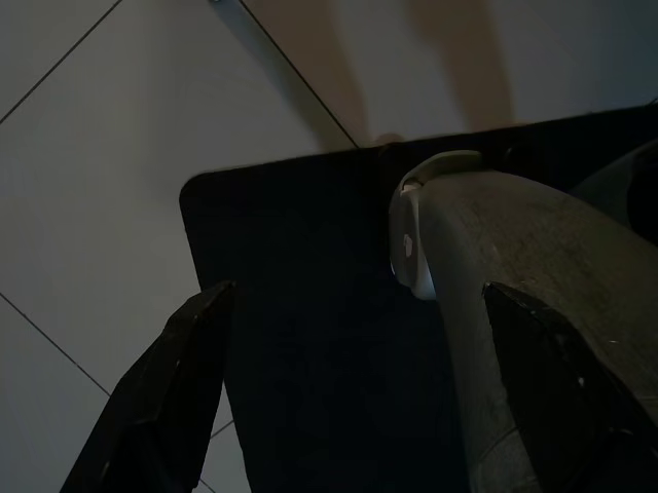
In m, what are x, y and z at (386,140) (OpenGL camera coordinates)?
(0.079, 0.153, -0.594)

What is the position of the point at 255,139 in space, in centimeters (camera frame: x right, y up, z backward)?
(-10.5, 15.3, -58.8)

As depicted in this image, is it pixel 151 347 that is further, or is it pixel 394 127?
pixel 394 127

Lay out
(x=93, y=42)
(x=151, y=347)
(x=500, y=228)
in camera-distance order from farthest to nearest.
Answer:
(x=93, y=42) > (x=500, y=228) > (x=151, y=347)

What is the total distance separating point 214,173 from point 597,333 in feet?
1.865

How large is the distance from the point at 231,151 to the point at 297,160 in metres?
0.094

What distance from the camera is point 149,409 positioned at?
0.223ft

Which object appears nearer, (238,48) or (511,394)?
(511,394)

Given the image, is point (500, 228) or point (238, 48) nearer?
point (500, 228)

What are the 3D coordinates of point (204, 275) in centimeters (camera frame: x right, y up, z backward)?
(-19.2, -4.3, -63.8)

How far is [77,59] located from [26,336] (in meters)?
0.414

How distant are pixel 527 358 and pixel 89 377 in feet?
2.380

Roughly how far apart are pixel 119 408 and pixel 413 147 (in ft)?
1.927

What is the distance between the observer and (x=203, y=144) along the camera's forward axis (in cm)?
58.3

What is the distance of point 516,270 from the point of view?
12.8 centimetres

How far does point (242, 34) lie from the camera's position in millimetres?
561

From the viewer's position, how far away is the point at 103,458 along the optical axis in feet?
0.203

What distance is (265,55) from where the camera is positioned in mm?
567

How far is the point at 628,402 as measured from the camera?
6.9 centimetres

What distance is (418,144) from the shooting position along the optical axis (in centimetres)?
60.7

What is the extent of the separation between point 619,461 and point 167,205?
0.612 metres

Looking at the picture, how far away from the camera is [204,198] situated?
61.2cm

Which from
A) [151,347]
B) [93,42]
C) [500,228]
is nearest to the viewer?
[151,347]
